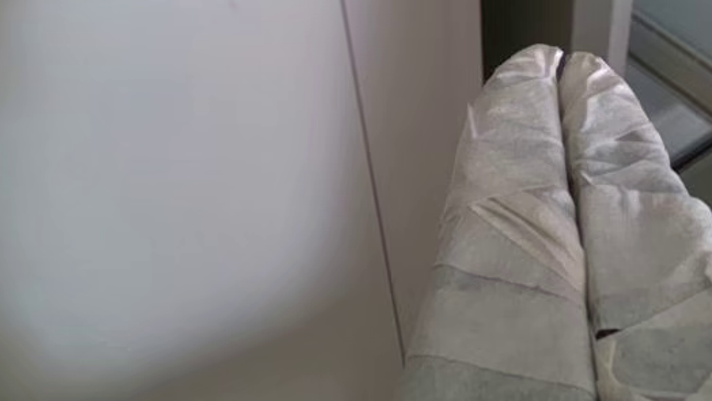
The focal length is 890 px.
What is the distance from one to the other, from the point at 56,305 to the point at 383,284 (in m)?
0.179

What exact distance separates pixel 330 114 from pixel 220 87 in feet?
0.190

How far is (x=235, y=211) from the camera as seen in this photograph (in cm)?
39.8

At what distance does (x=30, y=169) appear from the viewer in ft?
1.080

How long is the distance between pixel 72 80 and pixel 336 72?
0.353 feet

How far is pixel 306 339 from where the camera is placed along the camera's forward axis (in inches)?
19.37

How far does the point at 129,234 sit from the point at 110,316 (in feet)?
0.148

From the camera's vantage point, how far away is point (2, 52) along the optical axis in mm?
295

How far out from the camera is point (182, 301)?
1.373 feet

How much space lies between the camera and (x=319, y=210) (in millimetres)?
430

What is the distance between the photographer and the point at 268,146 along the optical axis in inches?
15.10

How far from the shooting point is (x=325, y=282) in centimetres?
46.8

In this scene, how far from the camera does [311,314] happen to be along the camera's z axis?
18.97 inches

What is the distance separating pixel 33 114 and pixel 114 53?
0.033 m

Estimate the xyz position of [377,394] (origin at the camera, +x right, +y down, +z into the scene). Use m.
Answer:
(0.014, 0.121, 0.578)

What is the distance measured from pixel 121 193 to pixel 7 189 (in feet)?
0.140

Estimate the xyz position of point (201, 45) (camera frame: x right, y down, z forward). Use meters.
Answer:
(-0.056, -0.057, 0.332)

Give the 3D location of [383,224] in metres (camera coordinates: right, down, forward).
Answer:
(0.014, 0.012, 0.465)
